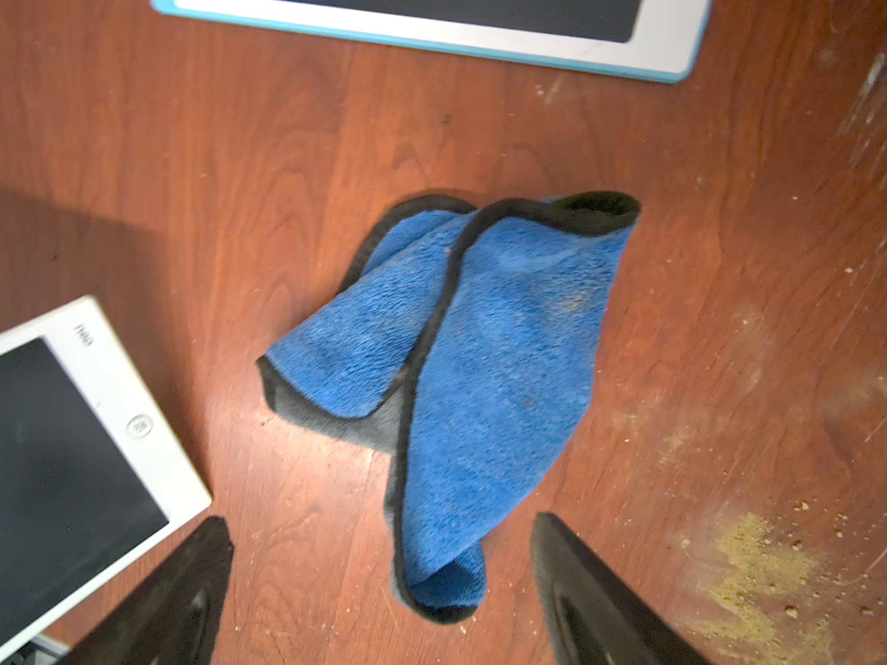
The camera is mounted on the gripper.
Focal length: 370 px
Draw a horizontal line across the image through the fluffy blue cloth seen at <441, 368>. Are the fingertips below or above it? below
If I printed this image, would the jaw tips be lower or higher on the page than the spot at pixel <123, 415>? lower
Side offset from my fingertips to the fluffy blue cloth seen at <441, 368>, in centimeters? 2.5 centimeters right
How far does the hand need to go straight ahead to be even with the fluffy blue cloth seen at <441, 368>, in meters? 0.098 meters
